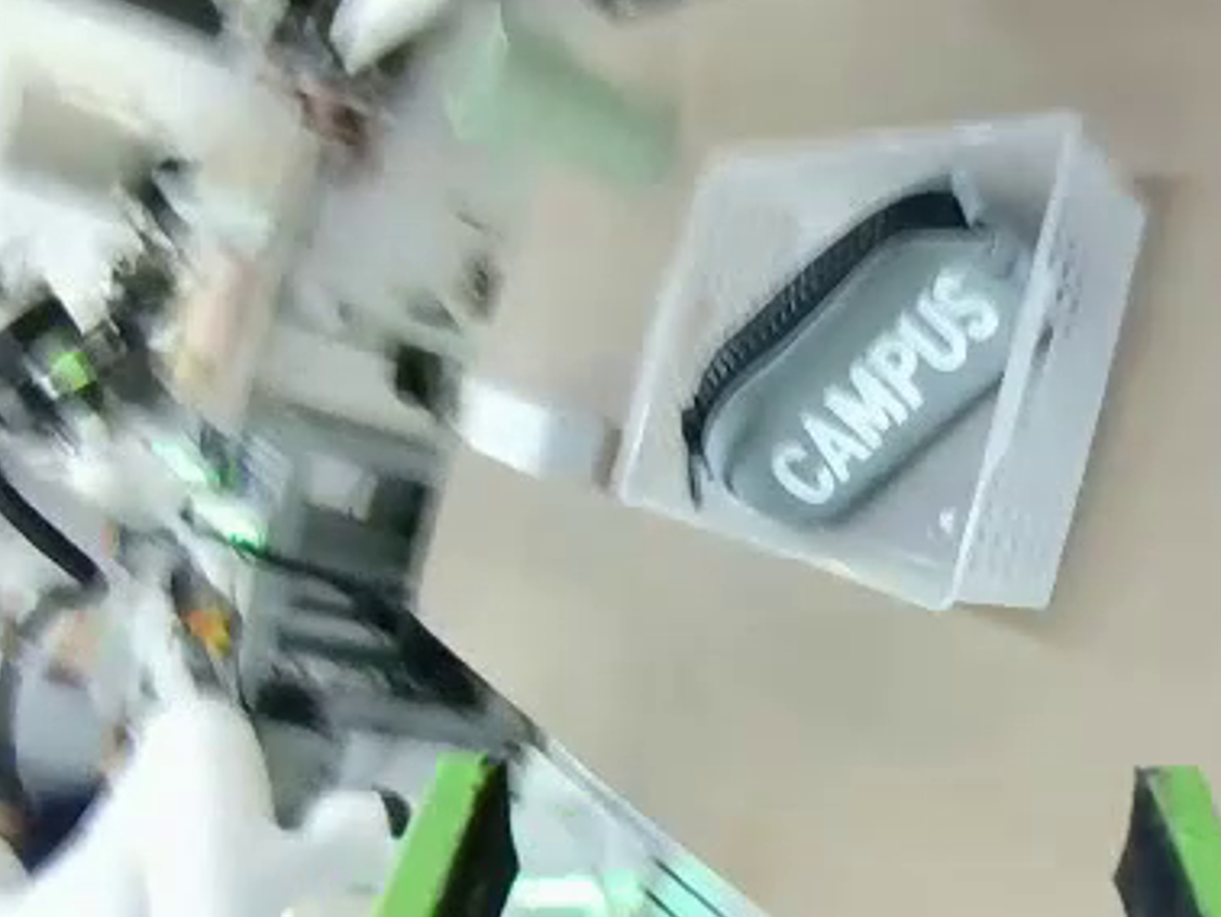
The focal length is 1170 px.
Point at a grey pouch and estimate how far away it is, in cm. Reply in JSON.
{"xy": [870, 353], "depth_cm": 58.7}
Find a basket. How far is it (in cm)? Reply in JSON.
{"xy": [973, 524], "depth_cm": 48.0}
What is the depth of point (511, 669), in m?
0.905
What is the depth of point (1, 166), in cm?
378.1
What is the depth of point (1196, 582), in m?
0.455
